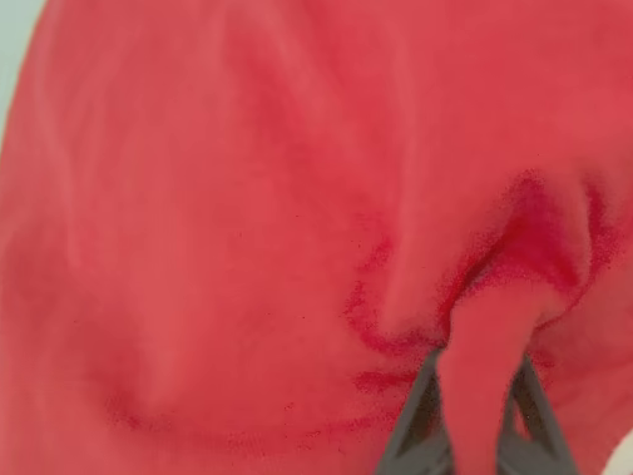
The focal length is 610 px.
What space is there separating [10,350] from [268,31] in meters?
0.09

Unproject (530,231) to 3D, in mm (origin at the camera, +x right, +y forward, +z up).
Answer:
(39, 108, 2)

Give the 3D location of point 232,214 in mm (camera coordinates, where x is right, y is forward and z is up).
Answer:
(-17, 139, 4)

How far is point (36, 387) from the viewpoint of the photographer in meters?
0.14

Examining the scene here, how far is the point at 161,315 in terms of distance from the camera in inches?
5.38

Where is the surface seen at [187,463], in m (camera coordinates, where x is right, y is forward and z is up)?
(-0.025, 0.122, -0.044)

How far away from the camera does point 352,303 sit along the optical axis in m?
0.12

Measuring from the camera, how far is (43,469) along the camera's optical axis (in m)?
0.13

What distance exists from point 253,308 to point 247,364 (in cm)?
1.1

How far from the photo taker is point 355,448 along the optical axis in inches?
4.54

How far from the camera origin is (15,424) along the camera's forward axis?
0.14m

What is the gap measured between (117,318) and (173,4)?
0.08m

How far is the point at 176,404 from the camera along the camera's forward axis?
129 millimetres

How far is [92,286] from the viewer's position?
15.1 cm

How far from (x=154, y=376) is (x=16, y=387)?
33 mm

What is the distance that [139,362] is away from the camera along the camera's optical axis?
137 millimetres
